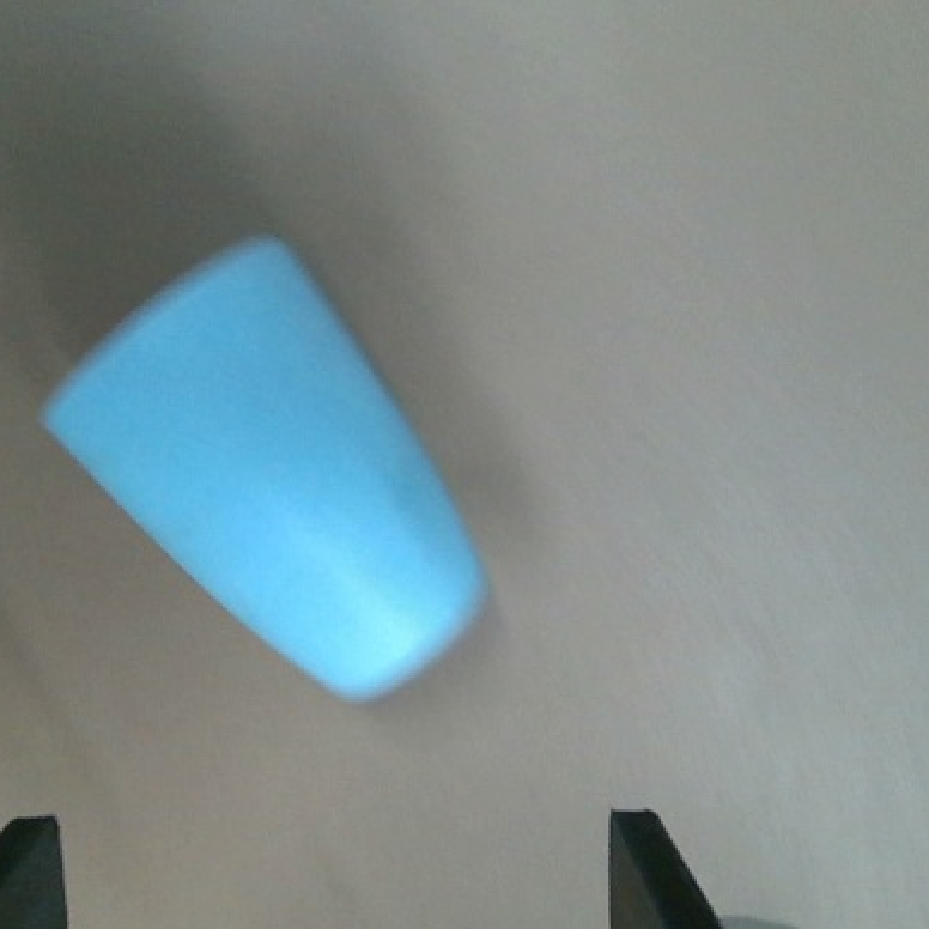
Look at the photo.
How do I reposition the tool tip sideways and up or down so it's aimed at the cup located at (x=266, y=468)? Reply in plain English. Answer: The planar move that aligns the end effector with the cup located at (x=266, y=468) is 0.018 m left and 0.059 m up.
